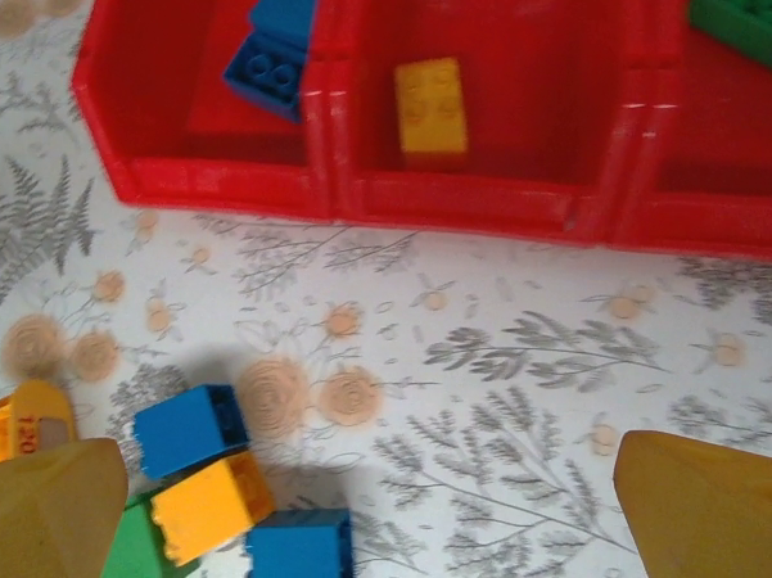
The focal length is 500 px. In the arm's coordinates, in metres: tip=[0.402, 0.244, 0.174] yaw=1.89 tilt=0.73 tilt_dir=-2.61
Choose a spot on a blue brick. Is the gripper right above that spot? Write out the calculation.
Blue brick: at (188, 427)
Going straight down, the gripper lands at: (427, 429)
Error right in the picture ≈ -0.107 m
Error up in the picture ≈ 0.003 m
Picture right, in the arm's axes = (cos(yaw), sin(yaw)) = (cos(1.89), sin(1.89)) = (-0.314, 0.949)
Picture up, in the arm's axes = (-sin(yaw), cos(yaw)) = (-0.949, -0.314)
Move = error right × picture right + error up × picture up = -0.107 × (-0.314, 0.949) + 0.003 × (-0.949, -0.314) = (0.031, -0.102) m
Target = tip + move = (0.402, 0.244) + (0.031, -0.102) = (0.433, 0.142) m
Length of the move = √(0.031² + (-0.102)²) = 0.107 m
Lined up (within 0.02 m)? 0.107 ≥ 0.02, so no
